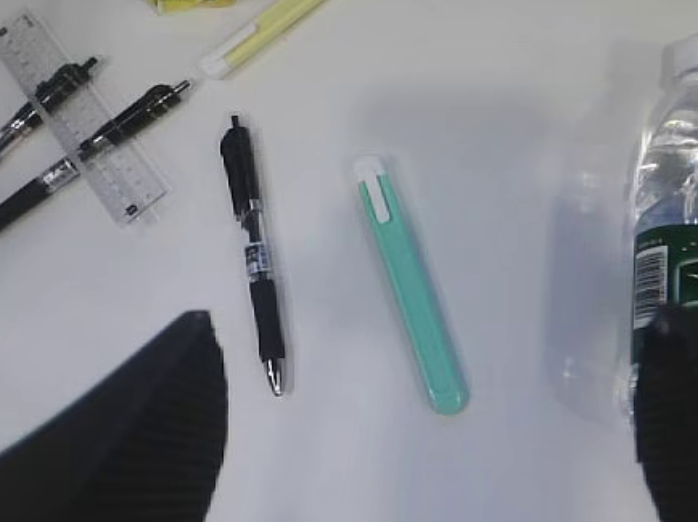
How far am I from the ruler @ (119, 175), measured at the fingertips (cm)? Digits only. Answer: 34.5
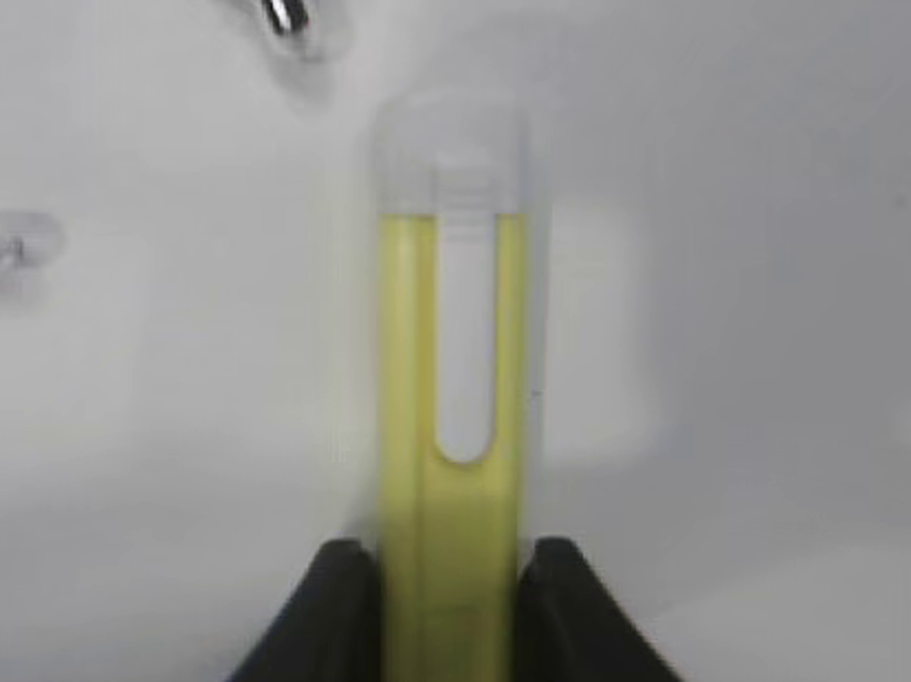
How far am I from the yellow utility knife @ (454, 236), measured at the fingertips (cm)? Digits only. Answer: 3.8
